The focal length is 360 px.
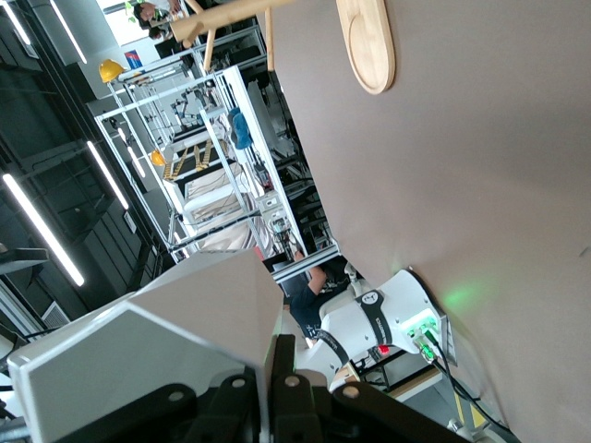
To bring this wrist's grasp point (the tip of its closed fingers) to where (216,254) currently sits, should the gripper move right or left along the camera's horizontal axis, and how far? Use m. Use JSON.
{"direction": "left", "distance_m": 0.037}

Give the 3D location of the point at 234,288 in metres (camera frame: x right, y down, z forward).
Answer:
(-0.030, 0.031, 0.170)

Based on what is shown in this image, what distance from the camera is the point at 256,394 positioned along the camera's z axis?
0.118 m

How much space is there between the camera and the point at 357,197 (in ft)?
3.292

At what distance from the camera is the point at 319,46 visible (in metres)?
0.797

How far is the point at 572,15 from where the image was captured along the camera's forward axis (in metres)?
0.289

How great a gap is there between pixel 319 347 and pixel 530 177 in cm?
53.6

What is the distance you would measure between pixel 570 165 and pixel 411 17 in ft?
0.907

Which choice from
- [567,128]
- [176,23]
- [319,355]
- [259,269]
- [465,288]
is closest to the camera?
[259,269]

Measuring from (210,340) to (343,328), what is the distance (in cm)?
69.1

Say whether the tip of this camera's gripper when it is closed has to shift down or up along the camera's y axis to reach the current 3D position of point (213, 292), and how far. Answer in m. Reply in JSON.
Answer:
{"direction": "up", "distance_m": 0.028}

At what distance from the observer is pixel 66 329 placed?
15.8 cm

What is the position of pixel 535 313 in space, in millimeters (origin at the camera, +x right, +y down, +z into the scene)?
(326, 124, 487)

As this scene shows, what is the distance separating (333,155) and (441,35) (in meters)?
0.618

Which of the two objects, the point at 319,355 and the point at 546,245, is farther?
the point at 319,355

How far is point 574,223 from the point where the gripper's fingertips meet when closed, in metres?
0.366

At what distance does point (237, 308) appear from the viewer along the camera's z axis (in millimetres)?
155

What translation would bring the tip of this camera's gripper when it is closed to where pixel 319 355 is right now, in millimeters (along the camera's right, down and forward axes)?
(56, 223, 594)

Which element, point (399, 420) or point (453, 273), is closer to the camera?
point (399, 420)

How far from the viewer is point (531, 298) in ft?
1.581

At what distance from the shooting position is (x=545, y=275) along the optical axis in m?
0.439

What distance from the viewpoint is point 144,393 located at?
158 mm

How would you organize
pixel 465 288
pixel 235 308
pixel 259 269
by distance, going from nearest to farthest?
1. pixel 235 308
2. pixel 259 269
3. pixel 465 288

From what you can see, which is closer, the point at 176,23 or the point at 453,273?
the point at 176,23

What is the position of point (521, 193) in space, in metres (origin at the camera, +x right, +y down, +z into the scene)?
(0.264, -0.035, 0.419)

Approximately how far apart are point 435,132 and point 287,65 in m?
0.703

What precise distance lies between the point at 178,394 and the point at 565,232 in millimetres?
427
